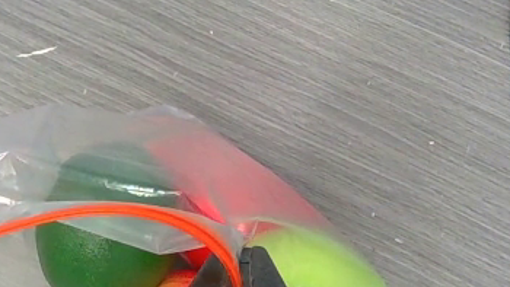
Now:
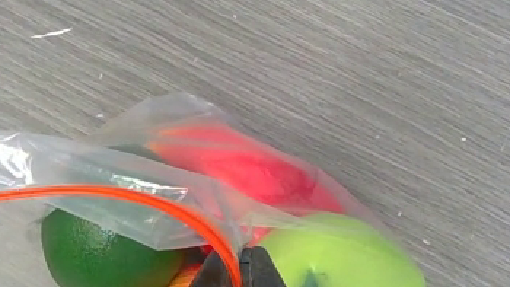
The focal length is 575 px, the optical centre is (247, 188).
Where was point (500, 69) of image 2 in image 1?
[463, 75]
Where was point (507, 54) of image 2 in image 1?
[469, 62]
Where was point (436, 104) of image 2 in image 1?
[404, 110]
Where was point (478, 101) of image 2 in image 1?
[444, 106]
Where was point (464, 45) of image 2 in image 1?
[428, 54]
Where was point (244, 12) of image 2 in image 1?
[220, 28]
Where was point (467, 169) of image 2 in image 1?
[435, 171]
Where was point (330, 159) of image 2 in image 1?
[305, 165]
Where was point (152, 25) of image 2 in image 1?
[133, 42]
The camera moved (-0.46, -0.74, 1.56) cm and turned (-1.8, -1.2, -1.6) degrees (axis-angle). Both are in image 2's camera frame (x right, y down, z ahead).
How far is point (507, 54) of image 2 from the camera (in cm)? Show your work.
Same point in image 1: (469, 62)
Lens distortion: small
Without the rotation = (469, 62) rotated by (1.8, 1.2, 1.6) degrees = (488, 48)
Disparity in x = 488 - 507 = -19 px
Pixels from centre = 488 - 247 = 241 px
Depth = (focal length * move right - pixels from centre * move ahead) / disparity = (575 * (-0.46) - 241 * 1.56) / (-19) = (-264.5 - 375.96) / (-19) = -640.46 / (-19) = 33.7 cm
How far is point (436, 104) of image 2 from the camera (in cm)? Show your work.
Same point in image 1: (404, 110)
Lens distortion: small
Without the rotation = (404, 110) rotated by (1.8, 1.2, 1.6) degrees = (420, 96)
Disparity in x = 420 - 436 = -16 px
Pixels from centre = 420 - 247 = 173 px
Depth = (focal length * move right - pixels from centre * move ahead) / disparity = (575 * (-0.46) - 173 * 1.56) / (-16) = (-264.5 - 269.88) / (-16) = -534.38 / (-16) = 33.4 cm
